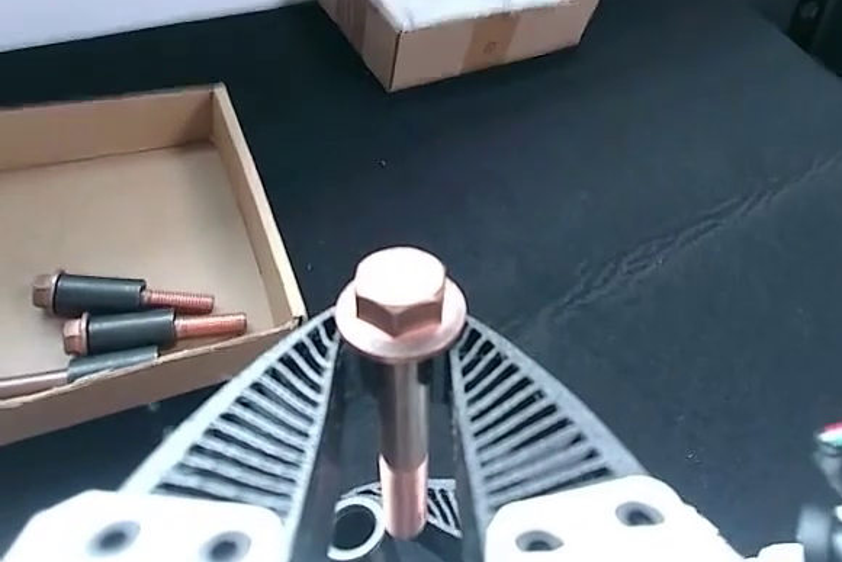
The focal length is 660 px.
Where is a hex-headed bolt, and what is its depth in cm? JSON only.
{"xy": [398, 281], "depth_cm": 11.0}
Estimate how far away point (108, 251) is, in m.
0.353
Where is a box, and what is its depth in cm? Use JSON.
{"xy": [404, 57], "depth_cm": 48.1}
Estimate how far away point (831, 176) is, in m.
0.587
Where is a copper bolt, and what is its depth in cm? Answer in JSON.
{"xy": [401, 311], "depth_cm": 10.7}
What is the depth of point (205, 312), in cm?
34.1
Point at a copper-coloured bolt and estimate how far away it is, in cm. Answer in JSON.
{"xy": [89, 333], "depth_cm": 30.9}
